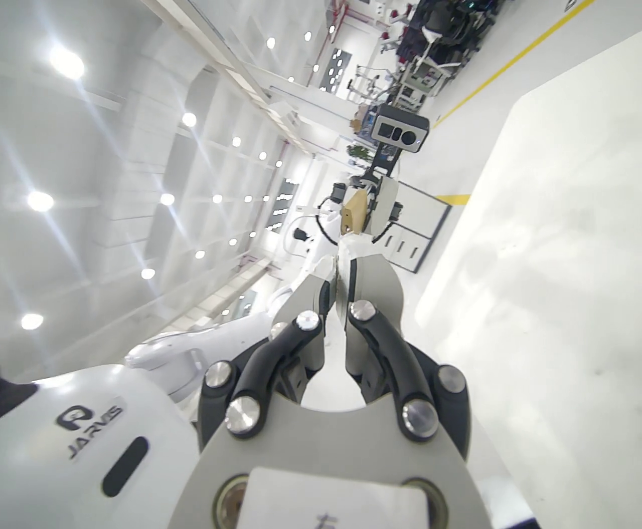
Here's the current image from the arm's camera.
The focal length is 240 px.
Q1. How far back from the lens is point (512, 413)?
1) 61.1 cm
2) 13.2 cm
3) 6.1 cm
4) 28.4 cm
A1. 4

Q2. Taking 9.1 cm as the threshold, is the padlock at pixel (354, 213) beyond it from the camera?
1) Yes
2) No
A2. 1

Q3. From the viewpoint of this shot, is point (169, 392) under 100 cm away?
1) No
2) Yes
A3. 2

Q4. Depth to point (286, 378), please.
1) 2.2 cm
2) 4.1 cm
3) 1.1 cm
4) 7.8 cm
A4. 4

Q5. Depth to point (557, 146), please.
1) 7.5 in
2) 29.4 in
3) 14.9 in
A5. 3

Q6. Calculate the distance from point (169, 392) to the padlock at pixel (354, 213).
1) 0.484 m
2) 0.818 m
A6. 1

